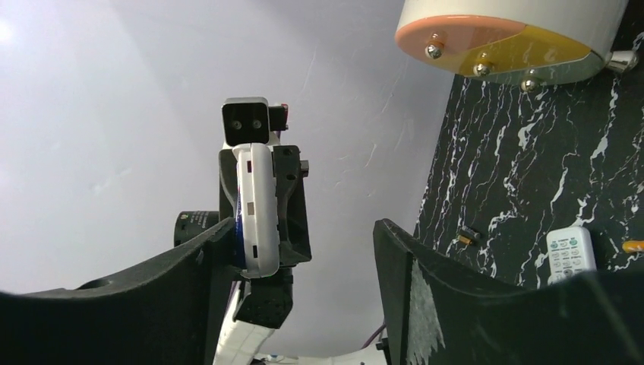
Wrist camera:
Looking down the gripper's axis, the fingertips are behind the white remote control near <571, 256> by 97 millimeters.
To grasp the white remote control near <571, 256>, the jaws have to slide right.
